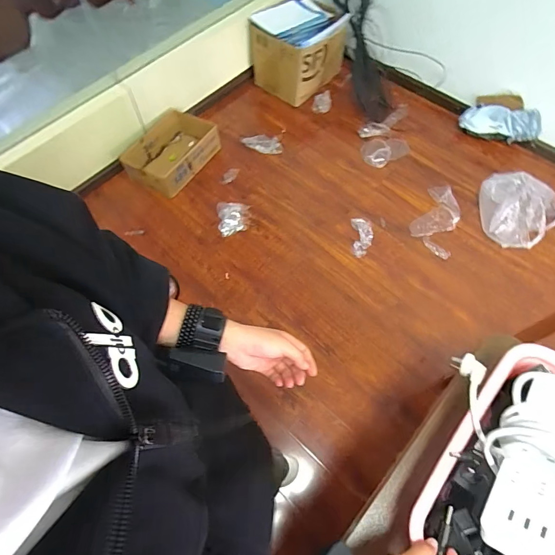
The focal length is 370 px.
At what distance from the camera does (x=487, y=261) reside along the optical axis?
5.005 feet

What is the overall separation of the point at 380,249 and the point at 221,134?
36.76 inches

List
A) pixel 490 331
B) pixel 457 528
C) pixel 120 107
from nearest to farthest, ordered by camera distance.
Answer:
pixel 457 528, pixel 490 331, pixel 120 107

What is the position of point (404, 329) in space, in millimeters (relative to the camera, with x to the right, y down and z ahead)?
(477, 195, 1413)

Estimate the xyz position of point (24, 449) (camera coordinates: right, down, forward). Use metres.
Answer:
(-0.130, 0.088, 0.190)

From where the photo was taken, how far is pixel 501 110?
1.765 meters

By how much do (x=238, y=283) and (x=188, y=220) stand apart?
393 millimetres

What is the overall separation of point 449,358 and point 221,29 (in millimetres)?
1718

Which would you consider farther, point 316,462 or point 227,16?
point 227,16

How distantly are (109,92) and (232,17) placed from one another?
0.740 meters

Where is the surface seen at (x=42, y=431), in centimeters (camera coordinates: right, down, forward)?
(-12.8, 8.4, 20.1)

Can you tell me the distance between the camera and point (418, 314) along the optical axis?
56.30 inches

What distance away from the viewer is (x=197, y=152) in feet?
5.550

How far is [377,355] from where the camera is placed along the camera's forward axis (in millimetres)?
1377

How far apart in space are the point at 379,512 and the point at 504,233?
4.598ft

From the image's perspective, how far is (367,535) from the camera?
1.703ft

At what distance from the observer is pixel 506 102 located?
5.735 ft

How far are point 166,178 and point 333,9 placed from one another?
1.187 m

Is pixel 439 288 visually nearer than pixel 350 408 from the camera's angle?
No

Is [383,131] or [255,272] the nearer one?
[255,272]

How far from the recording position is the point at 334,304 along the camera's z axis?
146.7 cm

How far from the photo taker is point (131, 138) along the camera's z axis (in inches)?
65.01

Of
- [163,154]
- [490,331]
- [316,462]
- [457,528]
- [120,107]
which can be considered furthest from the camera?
[163,154]
